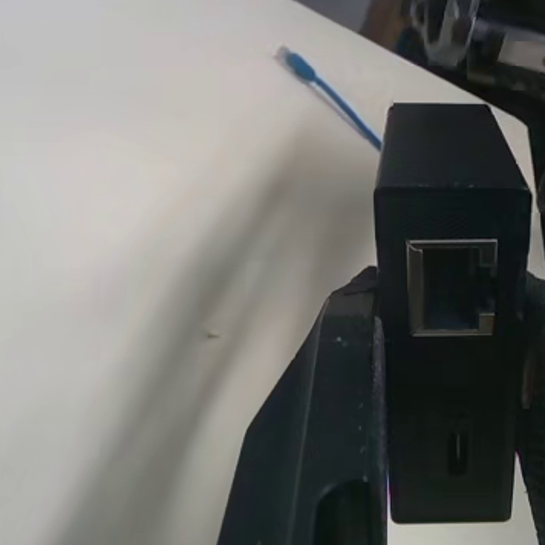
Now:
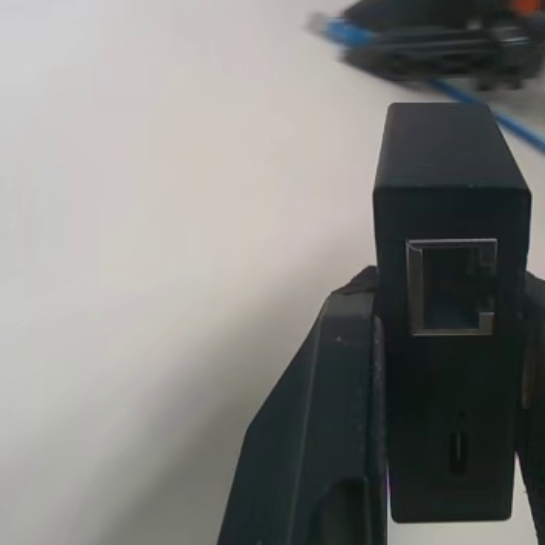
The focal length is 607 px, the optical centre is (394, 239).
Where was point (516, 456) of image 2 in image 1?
on the gripper
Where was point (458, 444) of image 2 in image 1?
on the gripper
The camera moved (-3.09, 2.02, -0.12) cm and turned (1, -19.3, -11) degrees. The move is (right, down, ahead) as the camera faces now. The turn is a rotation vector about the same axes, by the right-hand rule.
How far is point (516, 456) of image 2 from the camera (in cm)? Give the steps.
Same point in image 1: it moves with the camera, so can't triangulate
Depth ≈ 8.6 cm
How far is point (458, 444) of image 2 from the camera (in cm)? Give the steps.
Same point in image 1: it moves with the camera, so can't triangulate
Depth ≈ 8.5 cm
